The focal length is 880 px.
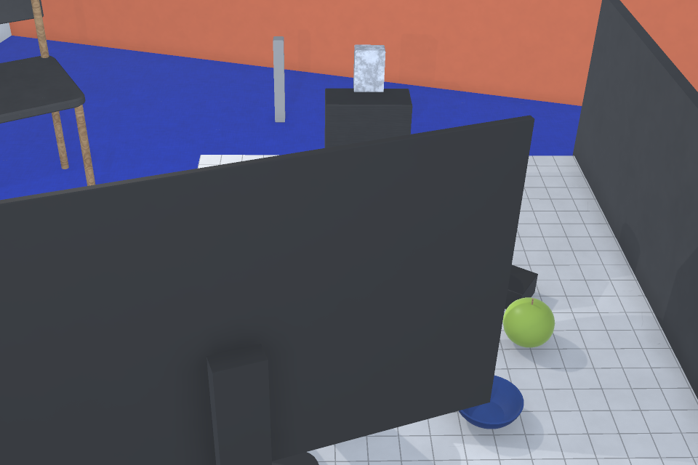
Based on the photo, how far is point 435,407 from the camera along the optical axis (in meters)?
1.03

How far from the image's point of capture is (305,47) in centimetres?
415.7

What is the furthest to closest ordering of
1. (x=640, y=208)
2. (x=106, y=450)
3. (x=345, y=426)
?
(x=640, y=208) → (x=345, y=426) → (x=106, y=450)

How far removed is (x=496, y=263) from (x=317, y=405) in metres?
0.25

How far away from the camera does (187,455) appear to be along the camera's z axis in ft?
3.02

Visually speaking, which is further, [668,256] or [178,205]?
[668,256]

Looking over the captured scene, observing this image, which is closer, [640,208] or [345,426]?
[345,426]

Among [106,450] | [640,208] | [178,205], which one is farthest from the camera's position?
[640,208]

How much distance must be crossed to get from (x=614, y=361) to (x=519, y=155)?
53.8 centimetres

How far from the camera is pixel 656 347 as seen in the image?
51.35 inches

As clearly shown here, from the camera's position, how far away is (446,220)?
87.4 centimetres

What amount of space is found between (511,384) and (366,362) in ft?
1.06

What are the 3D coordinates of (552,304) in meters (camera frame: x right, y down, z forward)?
(0.321, 0.114, 1.383)

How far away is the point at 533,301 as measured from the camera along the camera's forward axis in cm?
126.9

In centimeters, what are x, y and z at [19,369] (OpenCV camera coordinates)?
(-29.5, 12.3, 78.7)

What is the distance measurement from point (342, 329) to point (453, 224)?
0.16 m

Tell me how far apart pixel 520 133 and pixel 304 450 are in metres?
0.42

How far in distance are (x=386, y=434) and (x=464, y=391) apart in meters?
0.17

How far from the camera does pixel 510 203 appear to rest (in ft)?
2.93

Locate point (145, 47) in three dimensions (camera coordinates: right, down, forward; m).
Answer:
(-1.009, -0.919, 4.366)

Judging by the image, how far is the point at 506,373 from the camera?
1.25 metres

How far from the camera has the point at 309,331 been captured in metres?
0.89

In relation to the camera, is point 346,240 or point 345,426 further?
point 345,426
